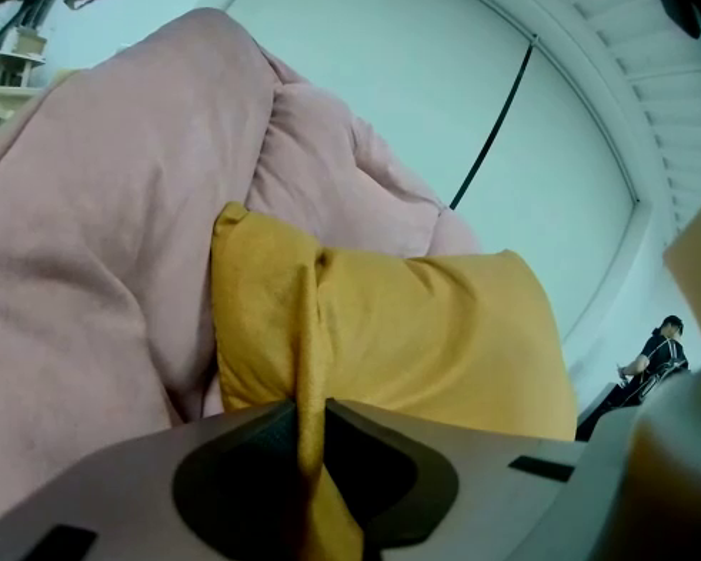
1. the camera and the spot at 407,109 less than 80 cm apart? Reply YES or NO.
NO
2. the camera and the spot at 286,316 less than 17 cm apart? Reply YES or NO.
YES
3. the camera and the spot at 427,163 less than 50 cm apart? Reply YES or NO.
NO
